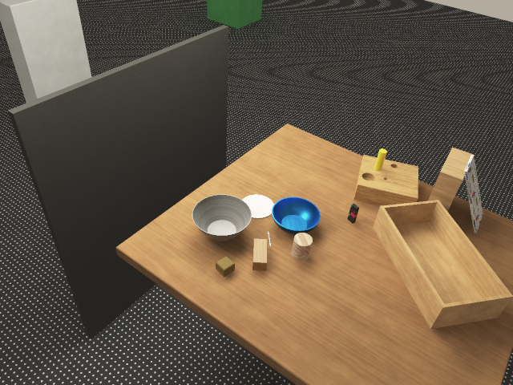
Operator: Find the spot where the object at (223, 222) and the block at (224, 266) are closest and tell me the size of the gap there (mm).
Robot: 40 millimetres
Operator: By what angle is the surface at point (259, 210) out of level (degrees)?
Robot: 0 deg
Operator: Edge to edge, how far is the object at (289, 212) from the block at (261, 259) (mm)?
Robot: 46 millimetres
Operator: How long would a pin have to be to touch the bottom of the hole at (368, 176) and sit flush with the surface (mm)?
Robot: 15 millimetres
